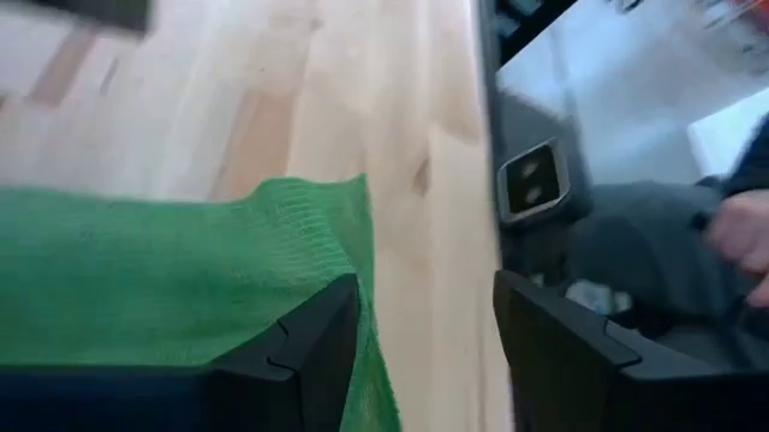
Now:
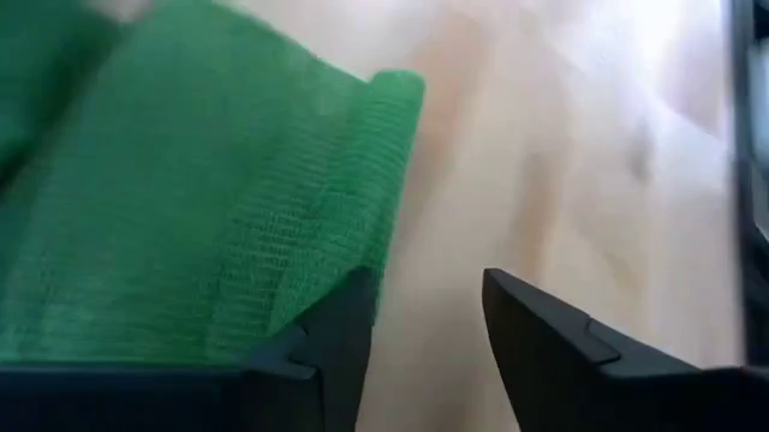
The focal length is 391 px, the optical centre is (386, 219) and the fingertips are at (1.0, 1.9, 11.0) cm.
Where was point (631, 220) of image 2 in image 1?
[420, 226]
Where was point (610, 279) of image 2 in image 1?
[410, 276]
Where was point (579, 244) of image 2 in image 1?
[388, 254]
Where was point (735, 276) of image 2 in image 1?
[496, 250]
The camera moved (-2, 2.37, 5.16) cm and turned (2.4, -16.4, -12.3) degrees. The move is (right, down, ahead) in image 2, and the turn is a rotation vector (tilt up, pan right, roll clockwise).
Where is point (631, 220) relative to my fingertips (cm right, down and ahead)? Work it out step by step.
Match in image 1: (420, 226)
Lens distortion: small
With the camera's turn undone = (420, 226) rotated by (-2.4, 16.4, 12.3) degrees = (534, 264)
Parallax in x = 534 − 631 = -97 px
Pixels from centre = 534 − 386 = 148 px
Depth = (focal length × move right − pixels from centre × move ahead) / parallax = (391 × (-2) − 148 × 5.16) / (-97) = (-782 − 763.68) / (-97) = -1545.68 / (-97) = 15.9 cm
Right of the camera = (x − centre x) × depth / focal length = (631 − 386) × 15.9 / 391 = 10.0 cm
Down from the camera = (y − centre y) × depth / focal length = (220 − 219) × 15.9 / 391 = 0.0 cm
From the fingertips = (right, down, depth) − fingertips = (10.0, 0.0, 15.9) − (1.0, 1.9, 11.0) = (9.0, -1.9, 4.9) cm
Between the fingers? no
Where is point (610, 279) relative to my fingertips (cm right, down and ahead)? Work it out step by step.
Match in image 1: (410, 276)
Lens distortion: small
With the camera's turn undone = (410, 276) rotated by (-2.4, 16.4, 12.3) degrees = (512, 313)
Parallax in x = 512 − 610 = -98 px
Pixels from centre = 512 − 386 = 126 px
Depth = (focal length × move right − pixels from centre × move ahead) / parallax = (391 × (-2) − 126 × 5.16) / (-98) = (-782 − 650.16) / (-98) = -1432.16 / (-98) = 14.6 cm
Right of the camera = (x − centre x) × depth / focal length = (610 − 386) × 14.6 / 391 = 8.4 cm
Down from the camera = (y − centre y) × depth / focal length = (279 − 219) × 14.6 / 391 = 2.2 cm
From the fingertips = (right, down, depth) − fingertips = (8.4, 2.2, 14.6) − (1.0, 1.9, 11.0) = (7.4, 0.3, 3.6) cm
Between the fingers? no
